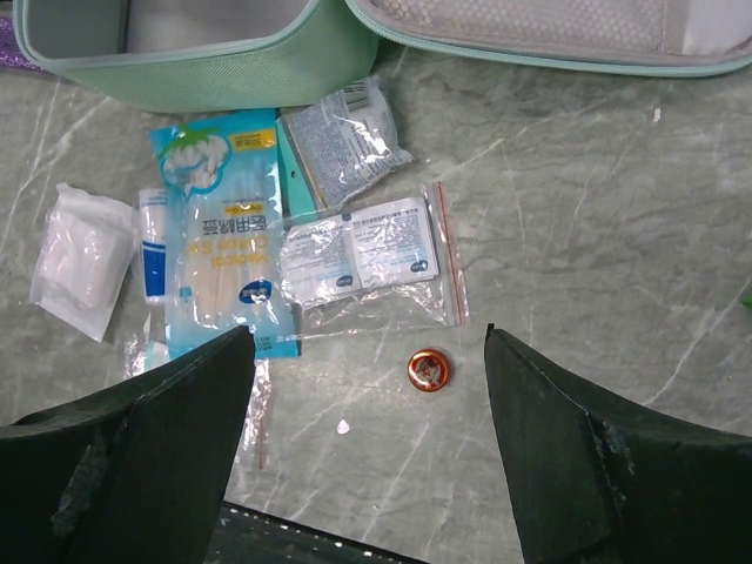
**Question:** If I'm looking through this camera, how far away is the medicine kit located at (160, 55)? No need to be exact. Spell it out.
**Answer:** two hundred fifty-eight millimetres

**Question:** If I'm looking through this camera, how far away is the blue packet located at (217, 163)? No need to be exact. Spell it out.
**Answer:** three hundred twenty-one millimetres

**Question:** Relative to my gripper, is the blue packet on the left or the right?
**Answer:** left

**Question:** You're trying to reach the medicine kit located at (160, 55). Move left or right?
**Answer:** left

